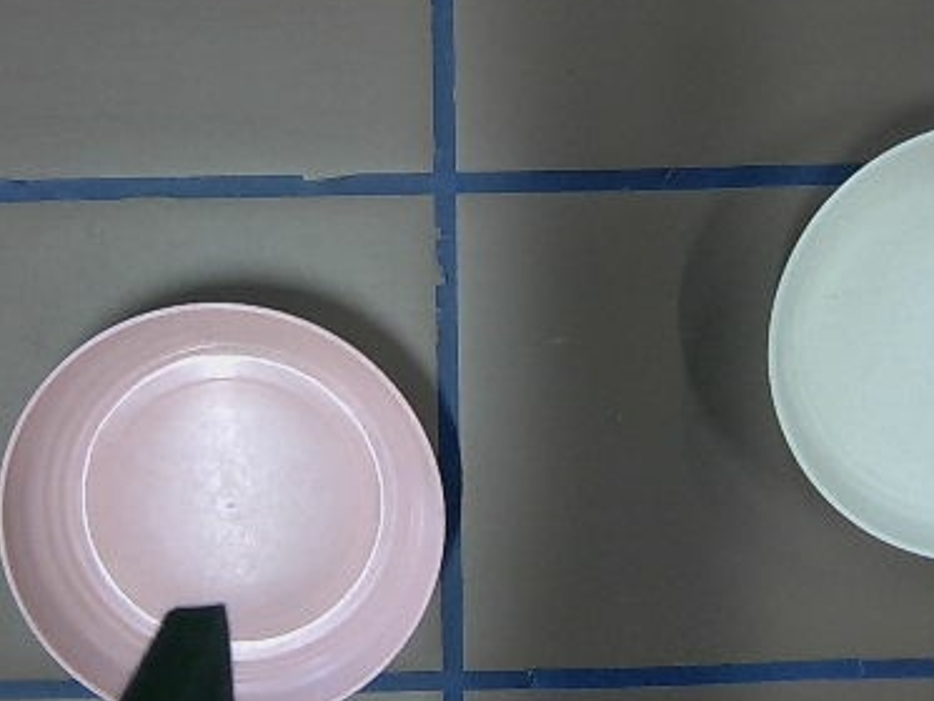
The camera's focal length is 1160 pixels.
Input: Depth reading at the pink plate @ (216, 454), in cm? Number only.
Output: 54
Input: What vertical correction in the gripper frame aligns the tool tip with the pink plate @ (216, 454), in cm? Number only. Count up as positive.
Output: -10
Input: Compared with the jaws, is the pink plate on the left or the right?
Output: left
